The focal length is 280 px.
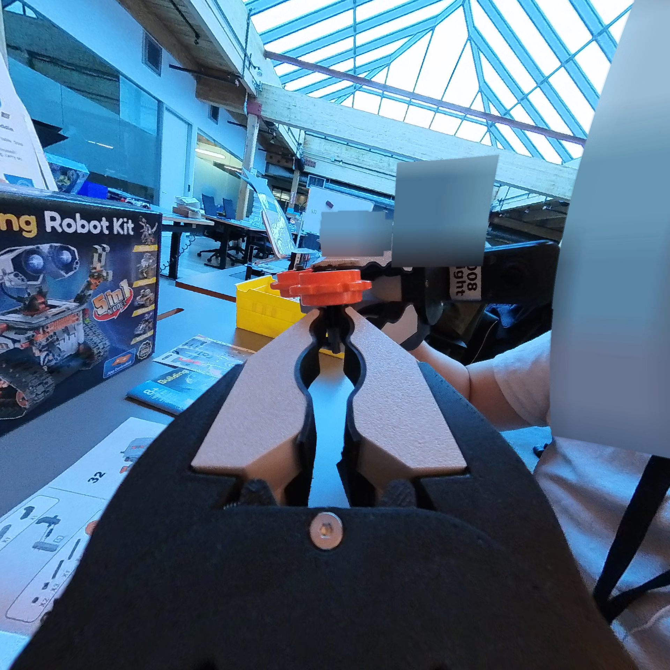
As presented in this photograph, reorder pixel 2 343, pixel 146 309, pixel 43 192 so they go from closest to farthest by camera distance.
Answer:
pixel 2 343, pixel 43 192, pixel 146 309

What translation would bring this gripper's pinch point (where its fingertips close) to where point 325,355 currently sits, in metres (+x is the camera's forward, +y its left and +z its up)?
(0.493, 0.021, -0.060)

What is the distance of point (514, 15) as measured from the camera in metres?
4.469

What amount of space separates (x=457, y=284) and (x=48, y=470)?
39.9cm

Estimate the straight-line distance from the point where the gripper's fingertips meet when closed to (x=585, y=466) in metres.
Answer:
0.308

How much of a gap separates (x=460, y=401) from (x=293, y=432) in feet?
0.157

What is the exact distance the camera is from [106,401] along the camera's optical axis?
13.59 inches

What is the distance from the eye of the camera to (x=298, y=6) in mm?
4677

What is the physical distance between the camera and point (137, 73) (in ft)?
14.479

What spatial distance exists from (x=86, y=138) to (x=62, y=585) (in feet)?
19.424

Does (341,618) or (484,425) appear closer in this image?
(341,618)

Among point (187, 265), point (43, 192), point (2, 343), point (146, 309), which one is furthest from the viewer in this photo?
point (187, 265)

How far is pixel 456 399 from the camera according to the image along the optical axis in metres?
0.082

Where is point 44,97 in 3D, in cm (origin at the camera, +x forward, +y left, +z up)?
(345.6, 357.2, 291.6)

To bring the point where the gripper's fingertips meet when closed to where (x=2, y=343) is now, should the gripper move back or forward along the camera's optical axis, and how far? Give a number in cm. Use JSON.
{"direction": "forward", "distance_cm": 9.3}

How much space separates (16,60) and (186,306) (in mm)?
5053

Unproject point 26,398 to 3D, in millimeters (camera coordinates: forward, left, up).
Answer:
(280, 307, -63)

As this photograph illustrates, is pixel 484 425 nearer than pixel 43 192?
Yes

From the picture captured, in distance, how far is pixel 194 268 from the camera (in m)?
4.002

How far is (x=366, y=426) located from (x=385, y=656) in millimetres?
41

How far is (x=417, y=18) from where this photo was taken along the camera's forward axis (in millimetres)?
4944

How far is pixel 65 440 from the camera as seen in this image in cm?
28.2

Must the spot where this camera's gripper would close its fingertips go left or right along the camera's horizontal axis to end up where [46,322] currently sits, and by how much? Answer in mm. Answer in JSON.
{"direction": "left", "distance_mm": 284}

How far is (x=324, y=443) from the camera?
0.374 m

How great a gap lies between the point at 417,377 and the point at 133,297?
0.422m

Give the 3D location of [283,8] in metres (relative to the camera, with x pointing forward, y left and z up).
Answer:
(4.690, 0.853, 5.453)

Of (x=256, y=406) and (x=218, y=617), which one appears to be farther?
(x=256, y=406)
